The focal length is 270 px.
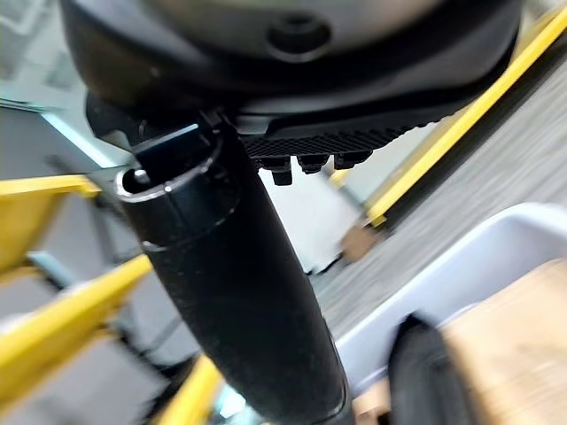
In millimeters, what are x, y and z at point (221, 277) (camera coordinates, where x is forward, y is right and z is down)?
(68, -15, 14)

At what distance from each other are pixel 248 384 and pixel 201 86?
86 mm

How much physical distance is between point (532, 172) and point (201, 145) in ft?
4.728

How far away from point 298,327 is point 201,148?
5.7 cm

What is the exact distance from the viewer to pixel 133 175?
0.063 meters

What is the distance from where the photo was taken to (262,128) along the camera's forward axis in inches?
2.63

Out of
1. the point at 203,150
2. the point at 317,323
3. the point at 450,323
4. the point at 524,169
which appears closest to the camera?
the point at 203,150

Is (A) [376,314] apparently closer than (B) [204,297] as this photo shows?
No

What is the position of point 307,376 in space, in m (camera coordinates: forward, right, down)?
(0.089, 0.008, 0.052)

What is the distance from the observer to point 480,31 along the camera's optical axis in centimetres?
4.2

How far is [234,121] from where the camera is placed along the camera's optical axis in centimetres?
6.3

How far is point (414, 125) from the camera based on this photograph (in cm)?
6.6

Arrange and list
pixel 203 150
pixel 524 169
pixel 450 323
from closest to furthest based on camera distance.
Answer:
pixel 203 150 → pixel 450 323 → pixel 524 169

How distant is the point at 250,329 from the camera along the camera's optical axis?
75mm

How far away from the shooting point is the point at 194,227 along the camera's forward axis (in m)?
0.061

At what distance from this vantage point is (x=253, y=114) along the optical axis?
0.061 metres

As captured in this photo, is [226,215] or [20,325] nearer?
[226,215]

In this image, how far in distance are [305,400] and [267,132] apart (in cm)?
8.8

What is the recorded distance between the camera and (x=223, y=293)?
0.229ft

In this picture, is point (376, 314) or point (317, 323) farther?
point (376, 314)

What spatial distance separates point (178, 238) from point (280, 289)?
3.0 cm

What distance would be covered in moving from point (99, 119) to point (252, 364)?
77 millimetres

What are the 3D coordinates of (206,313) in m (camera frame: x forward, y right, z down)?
(0.072, -0.021, 0.025)
